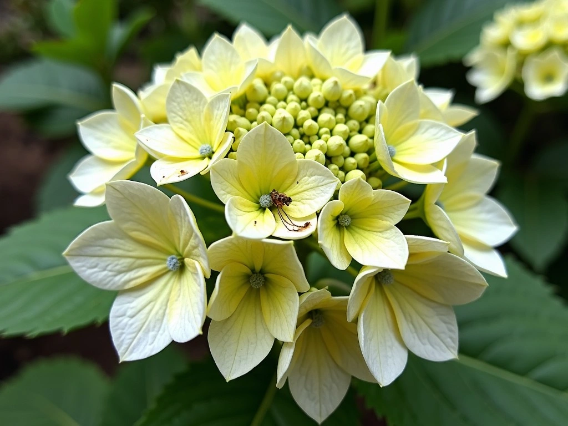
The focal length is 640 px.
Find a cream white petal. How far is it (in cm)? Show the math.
Position in the image: (381, 338)
Edges: (372, 288), (389, 383)
Size in pixels = √((389 - 372)² + (383 - 288)²) = 97 px
Actual size ≈ 2.4 cm
Distance from the camera = focal length × actual size / size in pixels = 640 × 2.4 / 97 = 15.8 cm
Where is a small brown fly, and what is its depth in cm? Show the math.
Position in the image: (283, 214)
Edges: (272, 189), (298, 231)
Size in pixels = √((298 - 272)² + (231 - 189)²) = 49 px
Actual size ≈ 1.2 cm
Distance from the camera = focal length × actual size / size in pixels = 640 × 1.2 / 49 = 15.7 cm
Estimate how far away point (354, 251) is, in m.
0.152
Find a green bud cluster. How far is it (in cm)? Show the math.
Position in the image: (313, 121)
Edges: (242, 95), (374, 146)
Size in pixels = √((374 - 242)² + (146 - 95)²) = 142 px
Actual size ≈ 3.8 cm
Distance from the camera = focal length × actual size / size in pixels = 640 × 3.8 / 142 = 17.1 cm
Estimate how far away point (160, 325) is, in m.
0.154
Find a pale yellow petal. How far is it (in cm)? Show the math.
Position in the image: (240, 338)
Edges: (226, 378), (257, 290)
Size in pixels = √((257 - 226)² + (378 - 290)²) = 93 px
Actual size ≈ 2.2 cm
Distance from the camera = focal length × actual size / size in pixels = 640 × 2.2 / 93 = 15.1 cm
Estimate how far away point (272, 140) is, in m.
0.149
